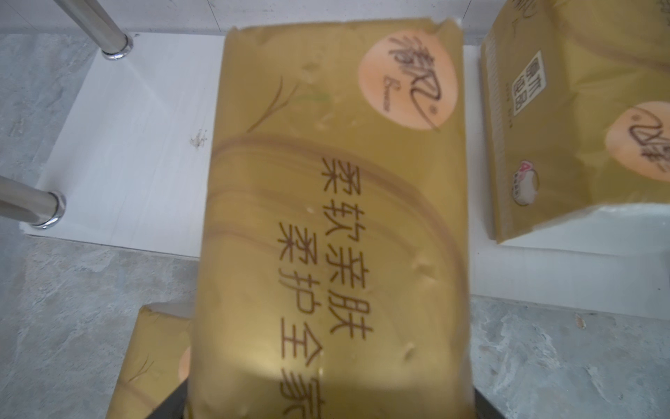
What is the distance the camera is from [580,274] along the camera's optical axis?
15.1 cm

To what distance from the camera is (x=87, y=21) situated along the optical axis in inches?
8.35

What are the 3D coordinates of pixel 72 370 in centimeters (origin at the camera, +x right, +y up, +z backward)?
(-24.4, -13.4, -22.6)

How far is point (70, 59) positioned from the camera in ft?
1.12

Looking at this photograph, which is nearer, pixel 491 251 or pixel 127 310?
pixel 491 251

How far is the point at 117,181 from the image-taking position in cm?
19.9

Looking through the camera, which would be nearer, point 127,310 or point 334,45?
point 334,45

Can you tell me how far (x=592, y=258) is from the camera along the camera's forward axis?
153 millimetres

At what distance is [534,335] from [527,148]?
0.16 metres

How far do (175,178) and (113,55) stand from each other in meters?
0.16

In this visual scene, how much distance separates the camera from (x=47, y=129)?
30.4 cm

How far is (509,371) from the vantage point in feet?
0.65

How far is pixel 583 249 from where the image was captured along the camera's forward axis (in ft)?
0.50

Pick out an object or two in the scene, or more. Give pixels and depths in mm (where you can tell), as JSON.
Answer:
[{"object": "gold tissue pack", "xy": [333, 217]}, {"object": "stowed gold pack", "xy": [565, 145], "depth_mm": 107}, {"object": "shelf", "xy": [138, 145], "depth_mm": 207}]

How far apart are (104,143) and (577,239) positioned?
37.4cm

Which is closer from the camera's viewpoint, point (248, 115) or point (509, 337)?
point (248, 115)

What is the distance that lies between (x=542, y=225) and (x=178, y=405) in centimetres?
16.2

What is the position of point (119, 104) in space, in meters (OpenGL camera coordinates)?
(-0.192, 0.103, -0.220)
